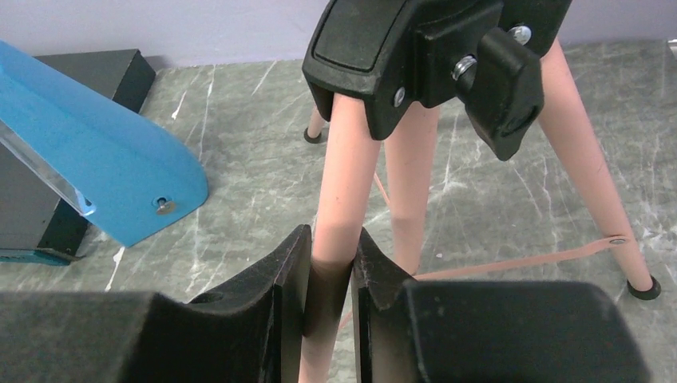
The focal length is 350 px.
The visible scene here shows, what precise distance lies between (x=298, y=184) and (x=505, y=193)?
21.2 centimetres

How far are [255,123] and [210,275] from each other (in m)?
0.191

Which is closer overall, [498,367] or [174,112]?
[498,367]

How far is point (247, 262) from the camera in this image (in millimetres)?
345

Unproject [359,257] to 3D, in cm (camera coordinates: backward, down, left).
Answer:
(-10.7, 2.1, -0.5)

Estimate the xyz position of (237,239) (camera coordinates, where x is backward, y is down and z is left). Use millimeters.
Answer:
(-358, 52, 111)

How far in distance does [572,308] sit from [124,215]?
15.44 inches

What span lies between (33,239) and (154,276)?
0.125m

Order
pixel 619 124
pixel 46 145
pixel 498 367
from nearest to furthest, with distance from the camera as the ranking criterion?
pixel 498 367
pixel 46 145
pixel 619 124

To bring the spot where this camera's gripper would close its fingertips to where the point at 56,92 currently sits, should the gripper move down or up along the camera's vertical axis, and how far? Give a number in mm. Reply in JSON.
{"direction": "up", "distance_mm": 92}

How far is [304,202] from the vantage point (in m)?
0.368

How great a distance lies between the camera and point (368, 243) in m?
0.117

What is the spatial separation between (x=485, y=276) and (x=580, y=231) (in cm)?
9.7

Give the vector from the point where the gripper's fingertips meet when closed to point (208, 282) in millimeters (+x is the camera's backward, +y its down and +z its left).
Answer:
(-192, 73, 129)

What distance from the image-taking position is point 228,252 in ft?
1.159

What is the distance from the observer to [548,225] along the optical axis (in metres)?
0.317

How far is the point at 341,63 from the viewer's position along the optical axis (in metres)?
0.092

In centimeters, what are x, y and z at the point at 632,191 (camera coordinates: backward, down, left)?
(-32.0, 0.2, -26.9)

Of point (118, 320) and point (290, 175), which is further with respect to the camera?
point (290, 175)

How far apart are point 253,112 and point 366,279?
0.393m

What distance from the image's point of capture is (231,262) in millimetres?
348

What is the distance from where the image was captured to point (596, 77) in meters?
0.387

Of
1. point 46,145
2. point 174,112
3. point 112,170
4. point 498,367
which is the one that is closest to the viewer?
point 498,367

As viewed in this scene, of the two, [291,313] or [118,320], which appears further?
[291,313]

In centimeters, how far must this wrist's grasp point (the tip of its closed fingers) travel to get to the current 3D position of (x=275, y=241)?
21.5

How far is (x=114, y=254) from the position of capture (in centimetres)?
37.3

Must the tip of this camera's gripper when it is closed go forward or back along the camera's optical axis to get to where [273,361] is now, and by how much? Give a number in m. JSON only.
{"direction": "back", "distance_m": 0.069}
